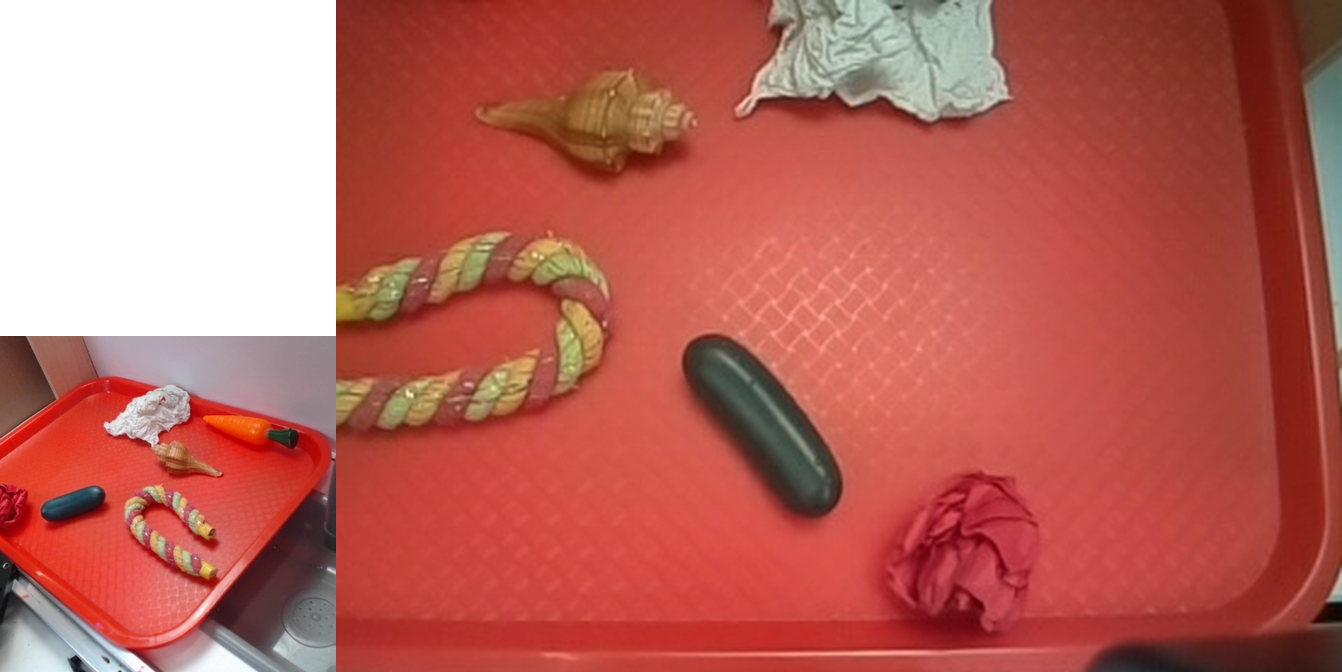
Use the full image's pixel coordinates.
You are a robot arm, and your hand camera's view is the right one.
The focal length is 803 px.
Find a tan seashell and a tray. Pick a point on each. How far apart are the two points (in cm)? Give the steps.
Tan seashell: pixel (593, 120), depth ≈ 26.7 cm
Tray: pixel (1134, 282), depth ≈ 27.9 cm
Offset across the image ≈ 19.5 cm
Depth offset = 27.9 - 26.7 = 1.2 cm
Total distance = sqrt(offset across the image^2 + depth offset^2) = sqrt(19.5^2 + 1.2^2) = 19.5 cm
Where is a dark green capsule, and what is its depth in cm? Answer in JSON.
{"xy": [766, 423], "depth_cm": 25.8}
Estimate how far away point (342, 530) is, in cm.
26.9
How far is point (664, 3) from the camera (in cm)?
28.4
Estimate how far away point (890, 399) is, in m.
0.27
